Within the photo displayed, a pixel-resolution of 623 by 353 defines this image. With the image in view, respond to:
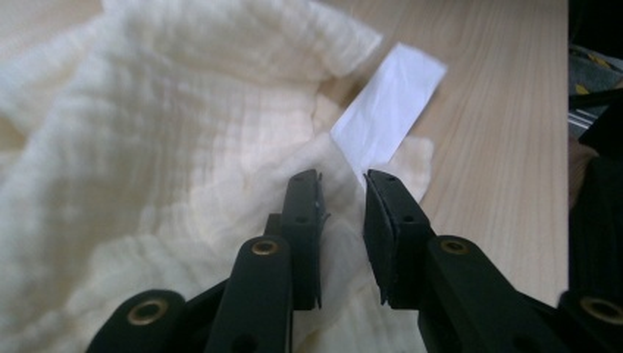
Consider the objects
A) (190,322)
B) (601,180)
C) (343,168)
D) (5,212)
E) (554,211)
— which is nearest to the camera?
(190,322)

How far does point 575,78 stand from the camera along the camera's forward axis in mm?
1253

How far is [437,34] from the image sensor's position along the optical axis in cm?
19.6

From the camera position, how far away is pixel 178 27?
0.131 m

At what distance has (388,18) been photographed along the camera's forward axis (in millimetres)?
197

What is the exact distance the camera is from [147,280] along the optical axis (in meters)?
0.089

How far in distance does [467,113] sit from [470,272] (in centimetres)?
12.9

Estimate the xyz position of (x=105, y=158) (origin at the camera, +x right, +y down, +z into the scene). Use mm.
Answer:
(-64, -6, 98)

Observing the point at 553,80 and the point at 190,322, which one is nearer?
the point at 190,322

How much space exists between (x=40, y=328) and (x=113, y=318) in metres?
0.047

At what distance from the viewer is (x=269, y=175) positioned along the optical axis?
11.5cm

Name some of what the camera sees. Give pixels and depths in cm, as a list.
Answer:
- label (390,111): 16.0 cm
- cloth (147,133): 11.1 cm

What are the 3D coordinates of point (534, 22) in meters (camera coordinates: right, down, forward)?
(0.154, -0.107, 0.219)

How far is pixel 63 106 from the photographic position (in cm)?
9.8

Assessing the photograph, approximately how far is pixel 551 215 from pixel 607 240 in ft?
0.314

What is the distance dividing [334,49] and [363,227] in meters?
0.106

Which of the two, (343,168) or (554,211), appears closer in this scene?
(343,168)

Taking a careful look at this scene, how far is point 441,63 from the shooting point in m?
0.184
